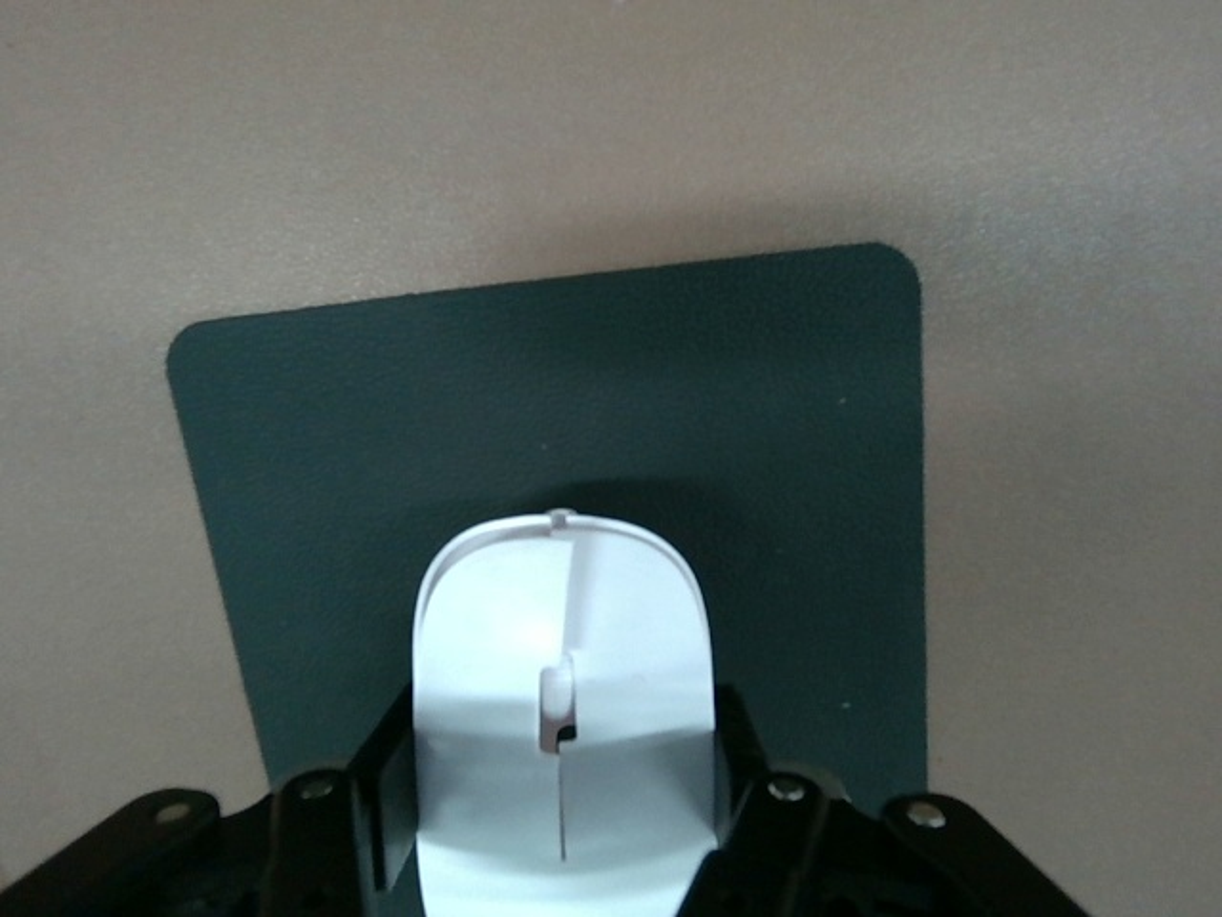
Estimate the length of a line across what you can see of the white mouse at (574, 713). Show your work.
Real size ≈ 5.3 cm
Endpoints: (415, 715), (713, 712)
Apparent size = √((713 − 415)² + (715 − 712)²) = 298 px
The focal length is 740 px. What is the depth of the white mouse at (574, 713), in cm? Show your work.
Depth = focal length × real size / apparent size = 740 × 5.3 / 298 = 13.2 cm
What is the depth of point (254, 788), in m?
0.18
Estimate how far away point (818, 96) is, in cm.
15.2
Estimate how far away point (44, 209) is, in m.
0.15
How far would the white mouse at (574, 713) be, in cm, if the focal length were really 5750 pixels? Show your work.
Depth = focal length × real size / apparent size = 5750 × 5.3 / 298 = 102.3 cm
